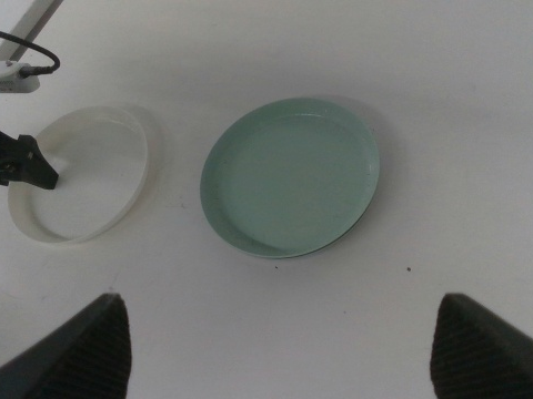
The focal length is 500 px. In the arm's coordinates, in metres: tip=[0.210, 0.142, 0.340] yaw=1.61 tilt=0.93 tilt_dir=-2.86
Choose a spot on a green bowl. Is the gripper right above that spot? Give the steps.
Green bowl: at (291, 175)
Going straight down, the gripper lands: below the image
Error right in the image ~ -0.070 m
Error up in the image ~ 0.257 m
Image right, in the arm's axes = (cos(yaw), sin(yaw)) = (cos(1.61), sin(1.61)) = (-0.039, 0.999)
Image up, in the arm's axes = (-sin(yaw), cos(yaw)) = (-0.999, -0.039)
Move = error right * image right + error up * image up = -0.070 * (-0.039, 0.999) + 0.257 * (-0.999, -0.039) = (-0.254, -0.080) m
Target = tip + move = (0.210, 0.142) + (-0.254, -0.080) = (-0.044, 0.062) m
Distance to move = sqrt((-0.254)**2 + (-0.080)**2) = 0.266 m
Lined up (within 0.02 m)? 0.266 >= 0.02, so no
